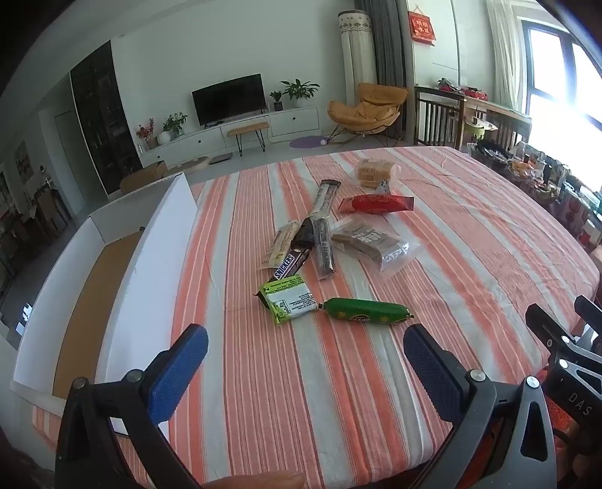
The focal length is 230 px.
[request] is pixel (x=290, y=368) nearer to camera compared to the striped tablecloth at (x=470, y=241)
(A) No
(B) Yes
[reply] B
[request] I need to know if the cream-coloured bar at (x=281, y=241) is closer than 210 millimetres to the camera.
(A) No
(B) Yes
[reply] A
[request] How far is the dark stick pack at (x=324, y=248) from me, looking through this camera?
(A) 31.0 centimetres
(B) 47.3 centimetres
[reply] A
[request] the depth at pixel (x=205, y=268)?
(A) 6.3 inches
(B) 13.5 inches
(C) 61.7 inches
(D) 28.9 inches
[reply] B
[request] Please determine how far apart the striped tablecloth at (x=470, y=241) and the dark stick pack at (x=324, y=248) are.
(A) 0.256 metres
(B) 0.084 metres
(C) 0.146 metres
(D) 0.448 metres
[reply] A
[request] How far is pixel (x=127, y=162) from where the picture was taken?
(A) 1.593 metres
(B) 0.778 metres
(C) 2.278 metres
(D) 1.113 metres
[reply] C
